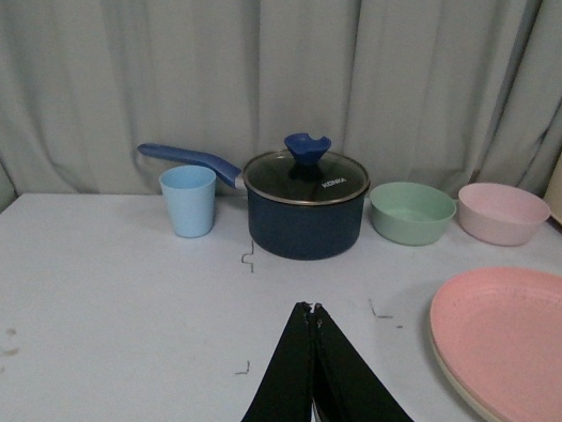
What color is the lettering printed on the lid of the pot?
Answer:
White
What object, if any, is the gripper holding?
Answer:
Nothing
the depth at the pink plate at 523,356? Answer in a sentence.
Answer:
The depth of the pink plate at 523,356 is 41.8 cm.
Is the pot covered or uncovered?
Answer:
Covered with a lid
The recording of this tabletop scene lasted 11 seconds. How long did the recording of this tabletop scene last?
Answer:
The recording lasted 11 seconds.
